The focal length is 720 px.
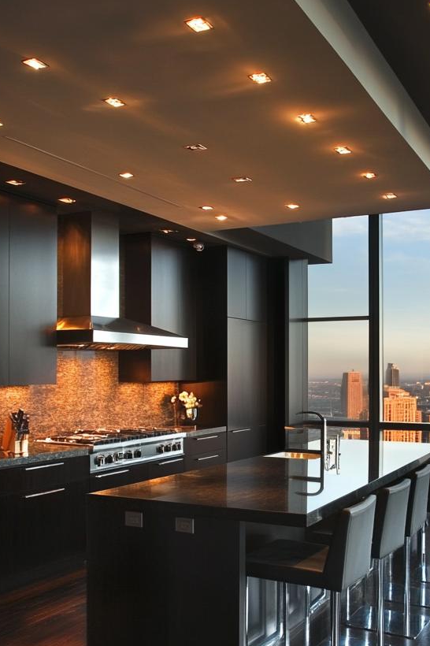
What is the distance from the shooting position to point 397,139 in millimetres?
3867

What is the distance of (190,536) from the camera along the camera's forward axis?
3.09 metres

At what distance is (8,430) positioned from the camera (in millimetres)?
5366

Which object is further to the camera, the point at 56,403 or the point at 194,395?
the point at 194,395

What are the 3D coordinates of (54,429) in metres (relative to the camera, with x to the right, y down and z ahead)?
(-1.38, 0.93, 6.25)

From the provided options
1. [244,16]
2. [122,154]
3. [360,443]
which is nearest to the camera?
[244,16]

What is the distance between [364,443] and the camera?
5607 millimetres

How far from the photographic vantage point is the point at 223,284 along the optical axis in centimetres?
759

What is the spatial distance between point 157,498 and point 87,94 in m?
1.84

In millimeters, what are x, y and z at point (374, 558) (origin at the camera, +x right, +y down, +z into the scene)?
(789, 1169, 3443)

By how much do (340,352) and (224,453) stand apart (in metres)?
1.76

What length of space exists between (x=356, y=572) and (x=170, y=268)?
4653mm

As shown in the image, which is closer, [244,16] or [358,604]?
[244,16]

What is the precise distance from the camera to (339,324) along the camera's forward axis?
7995 millimetres

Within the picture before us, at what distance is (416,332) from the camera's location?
746cm

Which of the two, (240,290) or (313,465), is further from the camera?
(240,290)

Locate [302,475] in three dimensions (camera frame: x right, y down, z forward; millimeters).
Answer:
(485, 850, 3926)

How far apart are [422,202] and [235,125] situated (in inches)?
80.5

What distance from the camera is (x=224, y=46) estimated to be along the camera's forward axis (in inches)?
111

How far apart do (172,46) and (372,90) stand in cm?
106

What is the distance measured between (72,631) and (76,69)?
2.95 metres

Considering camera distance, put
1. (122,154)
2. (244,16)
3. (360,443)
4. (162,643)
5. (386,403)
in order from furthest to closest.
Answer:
(386,403) → (360,443) → (122,154) → (162,643) → (244,16)

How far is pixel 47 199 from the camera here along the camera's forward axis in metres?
5.65
